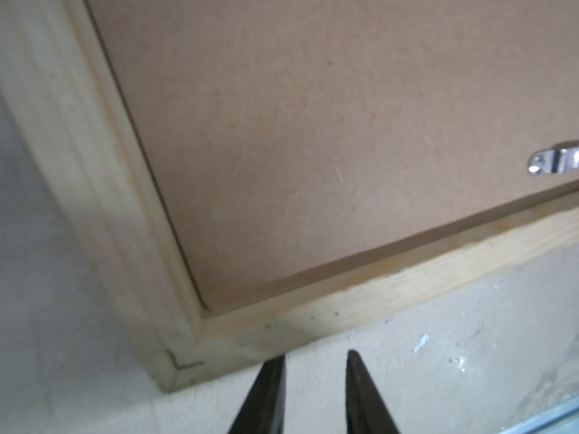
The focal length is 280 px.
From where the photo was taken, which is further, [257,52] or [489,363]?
[489,363]

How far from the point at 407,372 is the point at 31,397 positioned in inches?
5.53

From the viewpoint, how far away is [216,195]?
86 millimetres

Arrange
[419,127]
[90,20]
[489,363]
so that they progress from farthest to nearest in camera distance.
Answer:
[489,363] > [419,127] > [90,20]

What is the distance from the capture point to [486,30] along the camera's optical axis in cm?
8.2

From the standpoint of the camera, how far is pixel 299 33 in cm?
7.5

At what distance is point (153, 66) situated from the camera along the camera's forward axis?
73 mm

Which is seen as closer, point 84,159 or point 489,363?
point 84,159

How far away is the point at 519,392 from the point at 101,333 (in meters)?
0.205

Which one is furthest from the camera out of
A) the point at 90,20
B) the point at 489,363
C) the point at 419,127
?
the point at 489,363

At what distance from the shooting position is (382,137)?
0.088m

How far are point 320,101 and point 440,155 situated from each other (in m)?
0.046

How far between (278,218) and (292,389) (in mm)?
72

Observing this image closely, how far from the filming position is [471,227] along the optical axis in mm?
100

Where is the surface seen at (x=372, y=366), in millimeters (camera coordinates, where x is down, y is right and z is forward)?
(61, 37, 124)

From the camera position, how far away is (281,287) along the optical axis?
0.094 metres

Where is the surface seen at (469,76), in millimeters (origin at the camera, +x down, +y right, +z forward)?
(-43, 59, 85)

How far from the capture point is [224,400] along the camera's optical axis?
11.5 centimetres

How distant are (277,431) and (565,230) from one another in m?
0.122

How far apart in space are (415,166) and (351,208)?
0.085 ft

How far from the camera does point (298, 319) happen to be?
0.290 ft

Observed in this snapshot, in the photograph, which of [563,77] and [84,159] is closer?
[84,159]

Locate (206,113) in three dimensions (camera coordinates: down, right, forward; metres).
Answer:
(-0.026, -0.022, 0.079)
